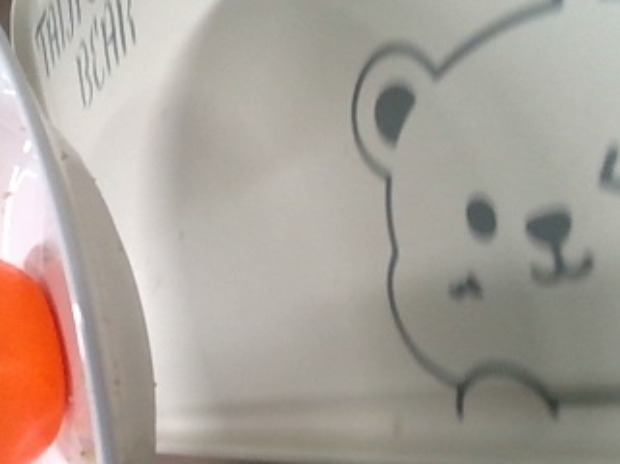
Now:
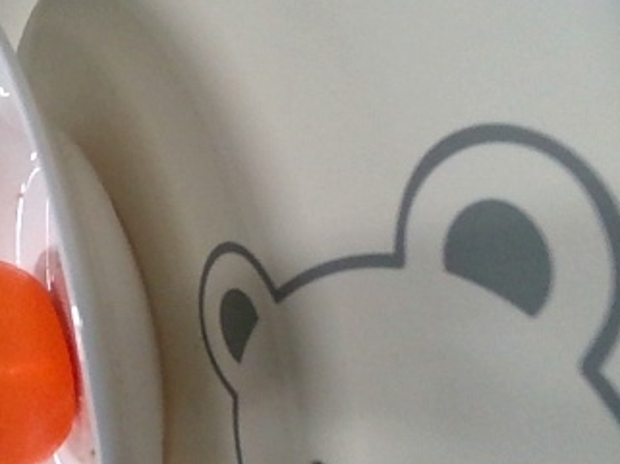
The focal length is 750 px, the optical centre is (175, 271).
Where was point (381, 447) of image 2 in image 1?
[538, 158]
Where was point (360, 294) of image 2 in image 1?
[519, 42]
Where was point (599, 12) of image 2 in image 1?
out of view
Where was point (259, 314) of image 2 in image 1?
[417, 96]
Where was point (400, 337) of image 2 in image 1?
[557, 62]
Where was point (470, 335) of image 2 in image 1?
out of view
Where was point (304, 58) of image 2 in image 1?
out of view
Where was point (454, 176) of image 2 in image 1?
out of view
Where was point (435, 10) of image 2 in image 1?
out of view
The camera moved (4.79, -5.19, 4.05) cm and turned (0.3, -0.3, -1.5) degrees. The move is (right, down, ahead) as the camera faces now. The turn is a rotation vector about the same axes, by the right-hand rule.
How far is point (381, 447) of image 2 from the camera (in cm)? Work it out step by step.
Match in image 1: (538, 158)
Lens distortion: small
Corrected for the turn = (538, 158) rotated by (-0.3, 0.3, 1.5) degrees = (545, 171)
Parallax in y = 171 − 447 = -276 px
Pixels from centre = 171 − 271 = -100 px
Depth = (focal length × move down − pixels from centre × move ahead) / parallax = (750 × (-5.19) − (-100) × 4.05) / (-276) = (-3892.5 − (-405)) / (-276) = -3487.5 / (-276) = 12.6 cm
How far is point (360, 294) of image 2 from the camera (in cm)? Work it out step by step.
Match in image 1: (519, 42)
Lens distortion: small
Corrected for the turn = (519, 42) rotated by (-0.3, 0.3, 1.5) degrees = (529, 55)
Parallax in y = 55 − 294 = -239 px
Pixels from centre = 55 − 271 = -216 px
Depth = (focal length × move down − pixels from centre × move ahead) / parallax = (750 × (-5.19) − (-216) × 4.05) / (-239) = (-3892.5 − (-874.8)) / (-239) = -3017.7 / (-239) = 12.6 cm
